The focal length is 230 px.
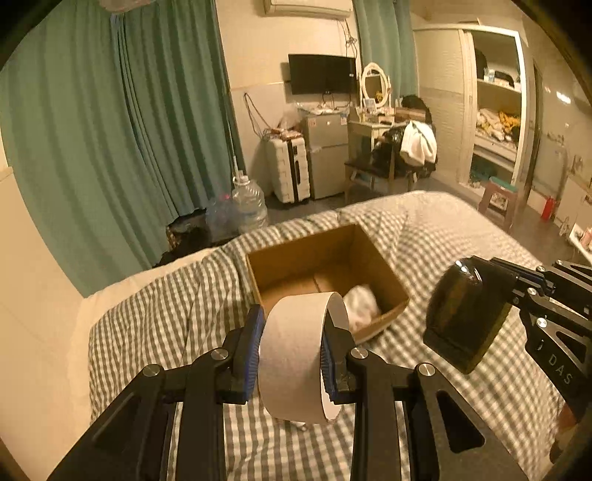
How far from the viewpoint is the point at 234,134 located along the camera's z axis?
194.9cm

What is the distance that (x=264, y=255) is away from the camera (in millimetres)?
394

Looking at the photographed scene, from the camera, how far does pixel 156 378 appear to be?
0.200 ft

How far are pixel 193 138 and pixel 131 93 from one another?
0.814 metres

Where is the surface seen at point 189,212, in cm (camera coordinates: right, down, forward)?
(-103.1, -43.2, 223.2)

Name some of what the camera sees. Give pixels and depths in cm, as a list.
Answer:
- checked quilt [155, 315]: 42.9 cm
- open cardboard box [326, 255]: 46.2 cm

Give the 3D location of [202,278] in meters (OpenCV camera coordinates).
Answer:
(-0.196, 0.058, 0.505)

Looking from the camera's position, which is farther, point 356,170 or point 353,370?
point 356,170

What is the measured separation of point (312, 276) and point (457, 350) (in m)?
0.373

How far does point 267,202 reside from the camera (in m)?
2.250

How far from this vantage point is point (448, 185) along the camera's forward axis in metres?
2.171

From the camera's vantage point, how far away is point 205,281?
49.8 centimetres

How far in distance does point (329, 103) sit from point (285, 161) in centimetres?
92.4

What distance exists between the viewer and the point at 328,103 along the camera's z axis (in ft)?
6.433

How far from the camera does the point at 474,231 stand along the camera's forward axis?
521 millimetres

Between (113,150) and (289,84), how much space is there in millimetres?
1654

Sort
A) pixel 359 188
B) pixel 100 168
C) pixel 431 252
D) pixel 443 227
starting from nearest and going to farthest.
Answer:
pixel 431 252 < pixel 443 227 < pixel 100 168 < pixel 359 188

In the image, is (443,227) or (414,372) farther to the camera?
(443,227)
